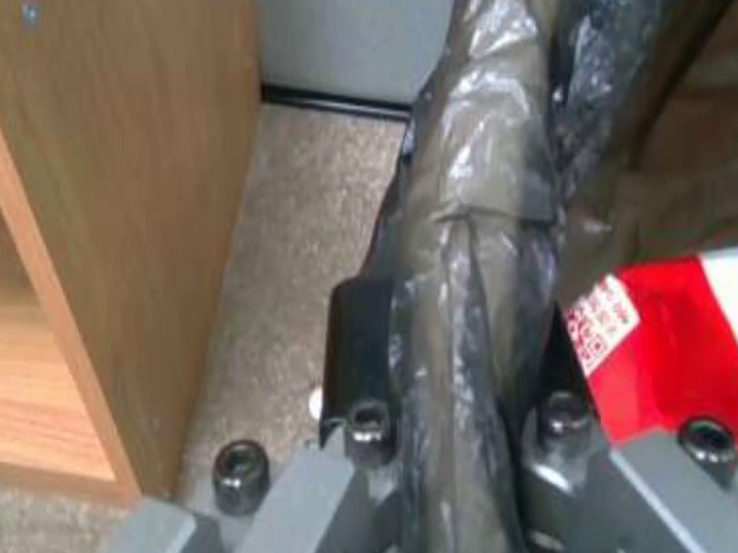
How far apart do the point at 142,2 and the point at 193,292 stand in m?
0.168

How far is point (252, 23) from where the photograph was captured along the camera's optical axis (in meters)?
0.547

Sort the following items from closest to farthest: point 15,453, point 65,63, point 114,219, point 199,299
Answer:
point 65,63
point 114,219
point 15,453
point 199,299

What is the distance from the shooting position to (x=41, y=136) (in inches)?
9.58

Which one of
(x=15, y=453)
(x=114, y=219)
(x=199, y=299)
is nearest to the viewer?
(x=114, y=219)

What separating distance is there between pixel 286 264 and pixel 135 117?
221 millimetres

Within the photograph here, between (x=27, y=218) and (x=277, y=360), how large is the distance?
0.266 m

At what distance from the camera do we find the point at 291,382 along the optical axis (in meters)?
0.490

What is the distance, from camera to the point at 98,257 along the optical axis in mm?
303

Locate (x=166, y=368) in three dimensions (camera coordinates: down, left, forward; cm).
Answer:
(4.2, 12.5, 41.1)

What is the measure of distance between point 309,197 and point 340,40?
10.8cm

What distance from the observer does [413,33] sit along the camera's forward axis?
1.840 ft

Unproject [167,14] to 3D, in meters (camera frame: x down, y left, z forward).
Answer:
(-0.108, 0.110, 0.358)

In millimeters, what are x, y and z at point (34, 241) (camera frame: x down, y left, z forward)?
(-10, 128, 253)

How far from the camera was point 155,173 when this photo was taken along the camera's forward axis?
1.195ft

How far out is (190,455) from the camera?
0.463 m

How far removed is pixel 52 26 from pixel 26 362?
21.9cm

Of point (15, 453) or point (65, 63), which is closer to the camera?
point (65, 63)

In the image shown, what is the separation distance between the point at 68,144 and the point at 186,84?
0.143 m

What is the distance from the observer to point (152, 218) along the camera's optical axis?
1.204 feet

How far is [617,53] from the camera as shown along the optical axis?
13.6 centimetres

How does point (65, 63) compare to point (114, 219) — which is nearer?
point (65, 63)
